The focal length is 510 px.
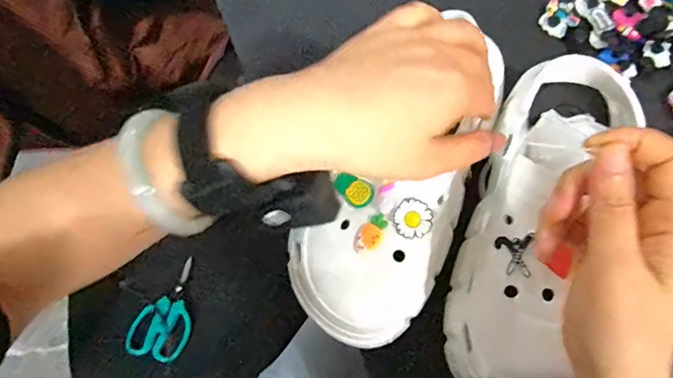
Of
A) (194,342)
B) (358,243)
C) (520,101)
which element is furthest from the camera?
(194,342)

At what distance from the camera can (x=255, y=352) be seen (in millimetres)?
757

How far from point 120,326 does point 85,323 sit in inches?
1.85

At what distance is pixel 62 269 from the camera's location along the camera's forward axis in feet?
0.974

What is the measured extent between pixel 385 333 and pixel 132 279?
55.6cm

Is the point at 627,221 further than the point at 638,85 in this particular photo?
No

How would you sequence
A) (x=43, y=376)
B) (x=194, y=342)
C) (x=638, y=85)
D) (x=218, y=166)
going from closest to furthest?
(x=218, y=166) → (x=638, y=85) → (x=194, y=342) → (x=43, y=376)

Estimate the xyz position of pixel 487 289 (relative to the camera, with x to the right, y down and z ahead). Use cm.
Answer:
(9.5, 6.3, 31.3)

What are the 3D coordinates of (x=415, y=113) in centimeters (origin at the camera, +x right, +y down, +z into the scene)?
(4.0, -3.8, 25.5)

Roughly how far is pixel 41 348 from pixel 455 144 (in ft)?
4.028

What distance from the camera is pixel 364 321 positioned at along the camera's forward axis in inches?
12.91

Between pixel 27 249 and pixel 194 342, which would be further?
pixel 194 342

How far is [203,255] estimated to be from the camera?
0.788 m

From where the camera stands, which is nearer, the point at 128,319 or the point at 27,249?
the point at 27,249

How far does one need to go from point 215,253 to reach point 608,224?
65.0cm

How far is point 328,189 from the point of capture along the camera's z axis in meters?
0.302

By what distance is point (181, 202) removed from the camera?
0.276 metres

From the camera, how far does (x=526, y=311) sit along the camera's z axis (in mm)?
299

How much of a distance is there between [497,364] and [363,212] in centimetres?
12.7

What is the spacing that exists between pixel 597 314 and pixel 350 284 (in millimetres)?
156

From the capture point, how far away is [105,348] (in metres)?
0.746

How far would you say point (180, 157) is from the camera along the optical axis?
0.260 meters

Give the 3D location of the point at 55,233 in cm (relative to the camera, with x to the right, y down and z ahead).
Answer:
(-14.2, 2.3, 27.5)
